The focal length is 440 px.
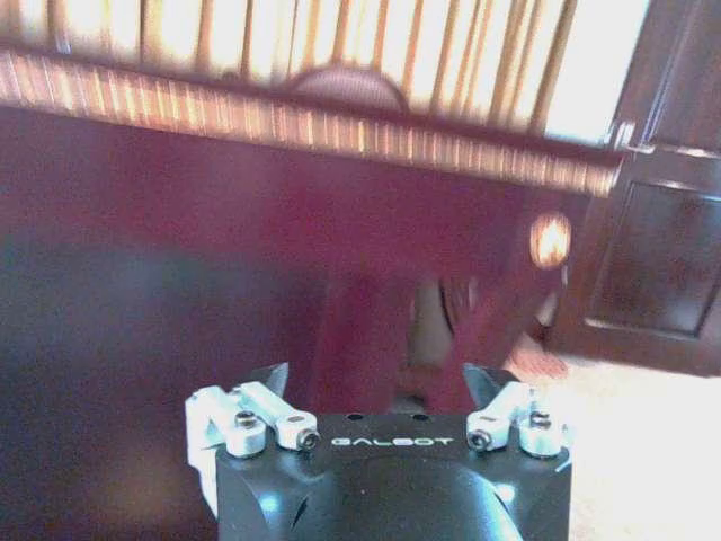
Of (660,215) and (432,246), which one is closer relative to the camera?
(432,246)

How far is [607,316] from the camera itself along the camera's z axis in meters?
1.88

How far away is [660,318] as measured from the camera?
6.184 feet

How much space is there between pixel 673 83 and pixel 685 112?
12.0cm

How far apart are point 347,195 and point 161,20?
1633 millimetres

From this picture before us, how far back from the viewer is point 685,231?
1.75 meters

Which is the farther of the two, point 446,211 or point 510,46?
point 510,46

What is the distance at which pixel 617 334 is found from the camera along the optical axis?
189.7cm

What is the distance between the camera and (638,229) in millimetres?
1752

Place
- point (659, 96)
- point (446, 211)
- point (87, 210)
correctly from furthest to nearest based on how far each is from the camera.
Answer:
point (659, 96) → point (446, 211) → point (87, 210)

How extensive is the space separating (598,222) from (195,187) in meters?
1.75

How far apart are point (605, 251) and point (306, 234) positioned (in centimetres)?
171.4

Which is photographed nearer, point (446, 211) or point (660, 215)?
point (446, 211)

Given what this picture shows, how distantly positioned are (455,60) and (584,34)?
0.49m

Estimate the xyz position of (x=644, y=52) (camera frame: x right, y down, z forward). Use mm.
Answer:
(1028, -786, 1558)

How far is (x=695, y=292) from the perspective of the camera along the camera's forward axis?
6.039ft

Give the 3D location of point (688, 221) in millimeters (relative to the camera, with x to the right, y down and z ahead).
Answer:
(1317, -204, 1730)

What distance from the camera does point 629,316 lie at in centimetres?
188.2

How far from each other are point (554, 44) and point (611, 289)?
1060 mm

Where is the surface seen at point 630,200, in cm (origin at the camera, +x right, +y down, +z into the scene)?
(107.4, -28.6, 171.5)

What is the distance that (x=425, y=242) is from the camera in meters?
0.47

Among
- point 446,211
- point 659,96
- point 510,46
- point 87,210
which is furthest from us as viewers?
point 510,46

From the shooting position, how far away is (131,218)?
40.9cm
